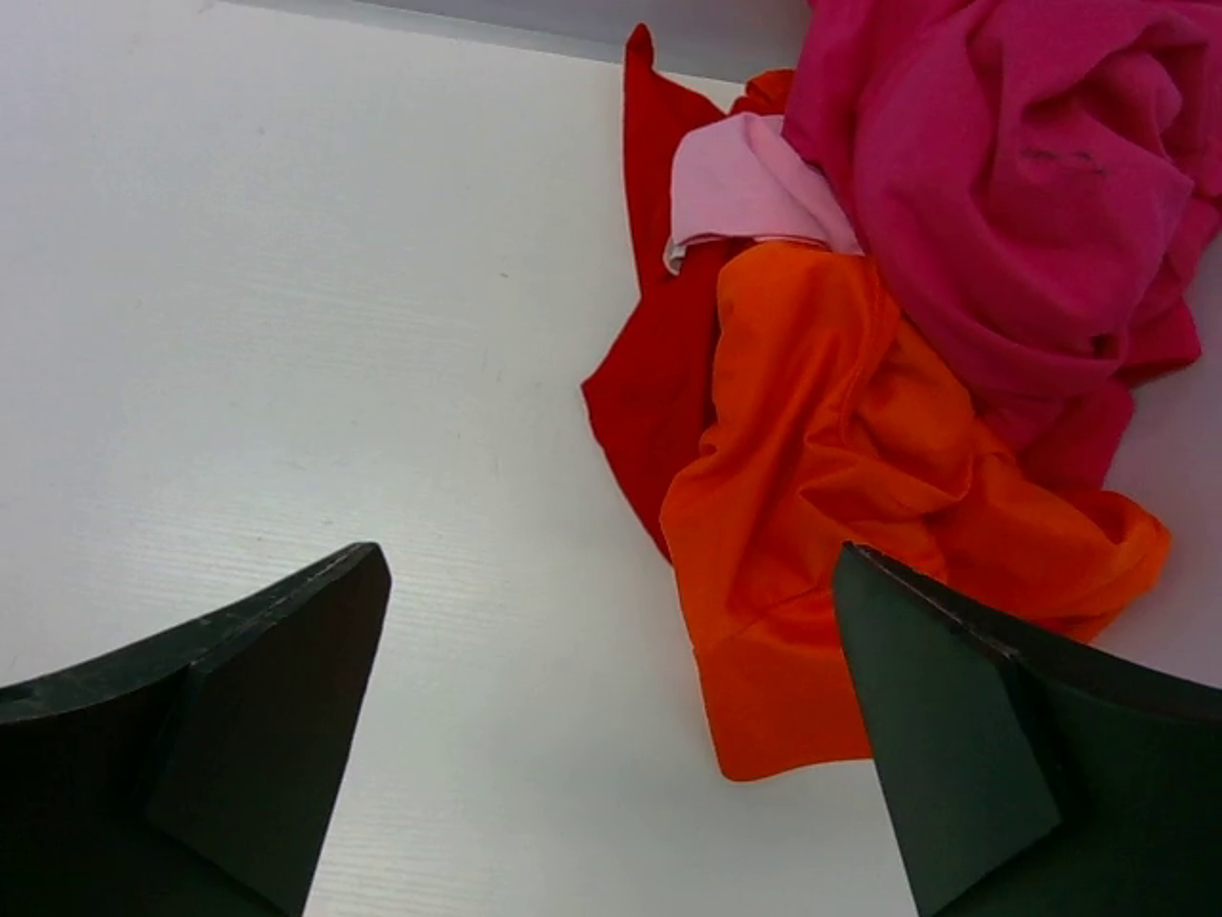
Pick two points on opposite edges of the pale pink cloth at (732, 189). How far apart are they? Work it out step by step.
True size ≈ 7.7 cm
Edges: (672, 195), (826, 181)
Size in pixels = √((826 - 672)² + (195 - 181)²) = 155 px
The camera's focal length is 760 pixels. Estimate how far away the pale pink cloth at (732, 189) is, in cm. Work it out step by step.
Distance = focal length · true size / size in pixels = 760 · 7.7 / 155 = 37.8 cm
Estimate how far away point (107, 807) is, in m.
0.069
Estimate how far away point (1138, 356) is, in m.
0.358
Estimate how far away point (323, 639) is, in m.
0.119
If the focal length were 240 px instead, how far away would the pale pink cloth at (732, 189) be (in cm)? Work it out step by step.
Distance = focal length · true size / size in pixels = 240 · 7.7 / 155 = 11.9 cm
